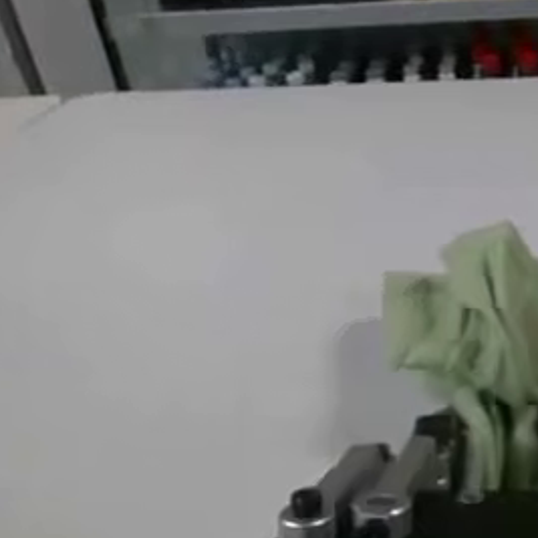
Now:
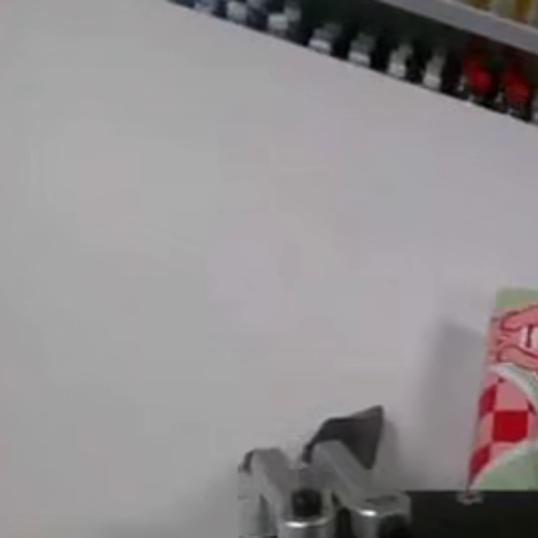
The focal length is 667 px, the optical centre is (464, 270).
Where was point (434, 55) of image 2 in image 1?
[444, 55]
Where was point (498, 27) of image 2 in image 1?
[492, 6]
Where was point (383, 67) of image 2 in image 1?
[398, 81]
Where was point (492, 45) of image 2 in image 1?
[493, 25]
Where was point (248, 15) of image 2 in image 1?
[268, 82]
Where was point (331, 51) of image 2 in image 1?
[350, 86]
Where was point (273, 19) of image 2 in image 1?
[290, 77]
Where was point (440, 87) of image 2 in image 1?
[458, 82]
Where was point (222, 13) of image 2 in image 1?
[248, 89]
